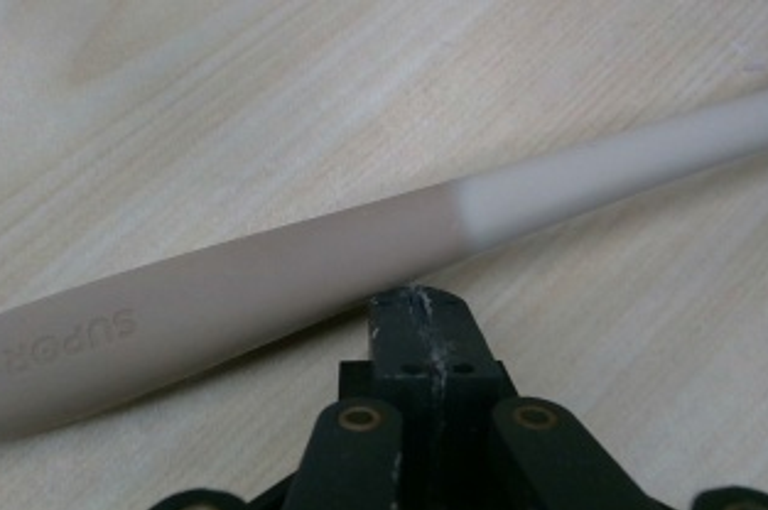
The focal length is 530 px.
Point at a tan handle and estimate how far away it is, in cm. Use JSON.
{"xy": [119, 337], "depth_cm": 9.9}
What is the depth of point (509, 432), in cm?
6.7
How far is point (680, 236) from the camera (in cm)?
12.6
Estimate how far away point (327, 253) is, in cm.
10.3
